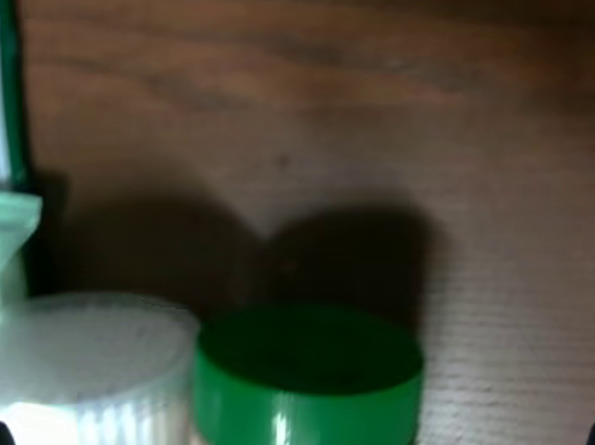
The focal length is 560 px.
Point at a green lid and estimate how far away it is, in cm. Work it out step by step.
Position in the image: (310, 368)
Edge pixels: (194, 382), (419, 403)
Apparent size = sqrt((419 - 194)^2 + (403 - 382)^2) = 226 px
Real size ≈ 5.8 cm
Distance = focal length * real size / apparent size = 560 * 5.8 / 226 = 14.4 cm
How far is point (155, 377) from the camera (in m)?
0.157
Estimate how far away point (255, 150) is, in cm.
18.4
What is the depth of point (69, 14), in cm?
18.8
